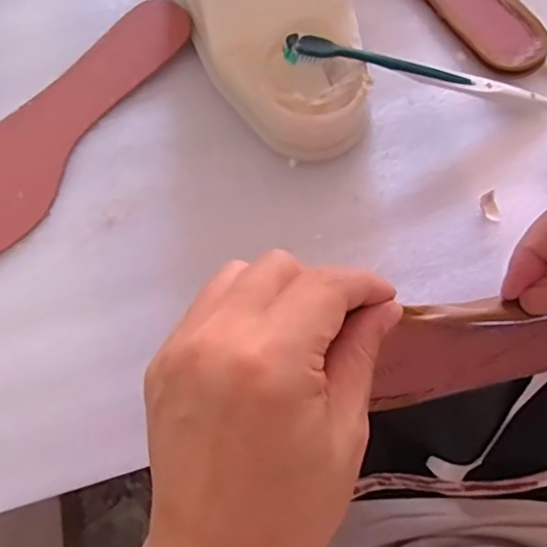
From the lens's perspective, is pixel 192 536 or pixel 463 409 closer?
pixel 192 536

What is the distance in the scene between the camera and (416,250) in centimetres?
35.0

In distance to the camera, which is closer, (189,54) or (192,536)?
(192,536)

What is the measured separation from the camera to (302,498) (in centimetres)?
19.7

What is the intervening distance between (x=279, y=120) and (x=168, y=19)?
0.118 metres

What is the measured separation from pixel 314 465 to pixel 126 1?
36.9cm

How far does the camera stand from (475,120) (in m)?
0.371

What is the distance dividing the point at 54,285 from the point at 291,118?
0.586 feet

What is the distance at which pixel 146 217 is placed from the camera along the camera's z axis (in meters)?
0.358

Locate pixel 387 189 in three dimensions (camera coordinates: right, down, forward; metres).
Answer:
(0.074, -0.055, 0.362)

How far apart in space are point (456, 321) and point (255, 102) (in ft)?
0.611

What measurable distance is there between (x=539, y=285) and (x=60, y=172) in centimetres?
29.8

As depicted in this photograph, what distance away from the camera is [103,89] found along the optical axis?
1.250ft

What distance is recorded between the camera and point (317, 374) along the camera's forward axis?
0.199m

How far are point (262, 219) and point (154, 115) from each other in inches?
4.02

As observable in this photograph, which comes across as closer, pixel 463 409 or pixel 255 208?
pixel 255 208

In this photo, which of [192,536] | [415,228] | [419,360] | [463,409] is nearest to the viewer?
[192,536]

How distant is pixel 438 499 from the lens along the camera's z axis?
0.456 m

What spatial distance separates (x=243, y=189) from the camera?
1.182 feet

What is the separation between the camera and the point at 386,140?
0.374m

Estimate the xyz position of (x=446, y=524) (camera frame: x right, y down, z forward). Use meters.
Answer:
(0.130, 0.186, 0.434)

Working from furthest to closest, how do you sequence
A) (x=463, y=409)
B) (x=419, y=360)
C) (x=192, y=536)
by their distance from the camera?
(x=463, y=409)
(x=419, y=360)
(x=192, y=536)

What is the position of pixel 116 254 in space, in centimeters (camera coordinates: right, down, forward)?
(-9.8, -1.3, 35.5)
